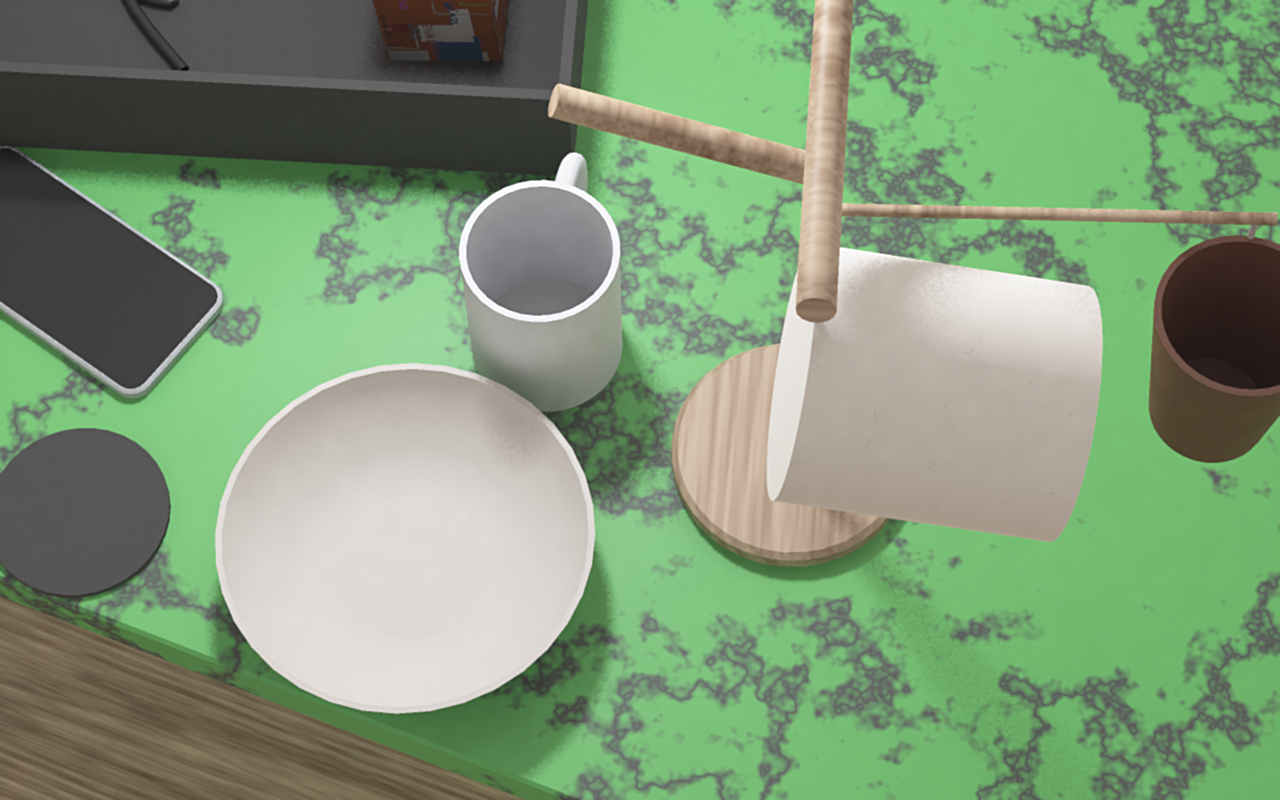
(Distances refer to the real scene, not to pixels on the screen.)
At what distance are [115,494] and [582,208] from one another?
270mm

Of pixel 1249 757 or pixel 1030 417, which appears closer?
pixel 1030 417

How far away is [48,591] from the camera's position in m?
1.421

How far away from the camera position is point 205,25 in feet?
5.126

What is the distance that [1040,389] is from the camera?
977 mm

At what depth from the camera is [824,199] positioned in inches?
38.36

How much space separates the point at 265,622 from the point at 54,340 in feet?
0.652

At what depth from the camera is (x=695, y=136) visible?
1175 mm

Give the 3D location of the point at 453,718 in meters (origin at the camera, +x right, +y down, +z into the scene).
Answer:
(-0.089, 0.152, 1.396)

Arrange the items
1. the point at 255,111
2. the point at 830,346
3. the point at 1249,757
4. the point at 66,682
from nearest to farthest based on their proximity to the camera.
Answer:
the point at 830,346 < the point at 1249,757 < the point at 255,111 < the point at 66,682

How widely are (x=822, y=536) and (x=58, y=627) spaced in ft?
3.483

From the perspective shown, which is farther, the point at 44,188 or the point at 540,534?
the point at 44,188

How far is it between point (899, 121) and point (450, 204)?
23.9 centimetres

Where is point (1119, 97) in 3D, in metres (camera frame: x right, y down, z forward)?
(0.252, -0.159, 1.542)

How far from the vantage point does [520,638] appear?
4.568ft

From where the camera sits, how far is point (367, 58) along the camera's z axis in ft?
5.094

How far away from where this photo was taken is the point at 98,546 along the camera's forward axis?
1.431m
